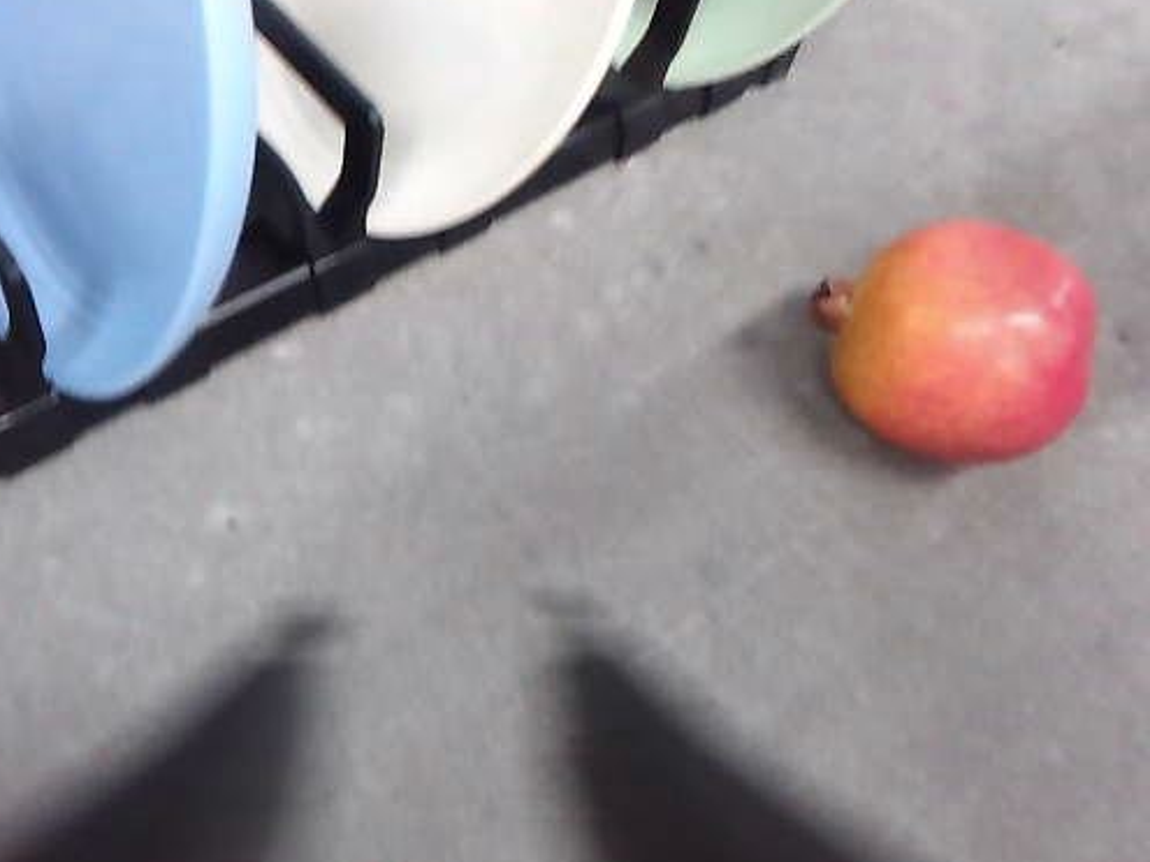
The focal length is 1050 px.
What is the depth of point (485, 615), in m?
0.325
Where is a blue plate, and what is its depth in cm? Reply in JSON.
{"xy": [66, 19], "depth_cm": 32.5}
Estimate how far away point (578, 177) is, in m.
0.439
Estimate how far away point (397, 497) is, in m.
0.345
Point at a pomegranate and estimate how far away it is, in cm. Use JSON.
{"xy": [961, 348], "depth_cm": 32.9}
